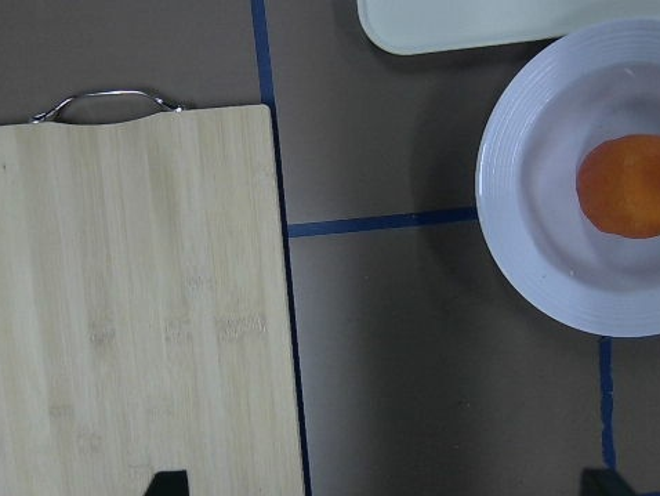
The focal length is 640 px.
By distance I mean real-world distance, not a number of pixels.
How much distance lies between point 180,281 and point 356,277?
0.133 m

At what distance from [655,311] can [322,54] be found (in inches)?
12.06

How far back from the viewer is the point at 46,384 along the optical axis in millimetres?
486

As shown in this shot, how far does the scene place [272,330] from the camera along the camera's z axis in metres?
0.481

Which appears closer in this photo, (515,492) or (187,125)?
(187,125)

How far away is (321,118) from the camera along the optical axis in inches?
18.89

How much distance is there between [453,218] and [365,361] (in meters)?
0.129

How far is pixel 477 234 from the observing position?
487mm

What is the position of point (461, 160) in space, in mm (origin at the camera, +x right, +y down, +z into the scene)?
(99, -65, 482)

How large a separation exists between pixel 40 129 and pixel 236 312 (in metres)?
0.197

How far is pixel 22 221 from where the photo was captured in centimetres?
47.6

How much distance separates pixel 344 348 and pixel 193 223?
149 millimetres

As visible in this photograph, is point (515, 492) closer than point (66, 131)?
No

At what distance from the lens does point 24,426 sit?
0.490 metres

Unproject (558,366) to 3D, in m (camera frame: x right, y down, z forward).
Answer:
(0.177, 0.092, 0.496)

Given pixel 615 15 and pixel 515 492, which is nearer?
pixel 615 15

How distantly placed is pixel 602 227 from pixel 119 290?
0.350m

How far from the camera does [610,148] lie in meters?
0.428

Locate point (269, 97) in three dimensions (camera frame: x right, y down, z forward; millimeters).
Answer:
(-45, -112, 479)

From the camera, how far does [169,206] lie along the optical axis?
473 mm

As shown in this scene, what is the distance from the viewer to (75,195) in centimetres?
47.4
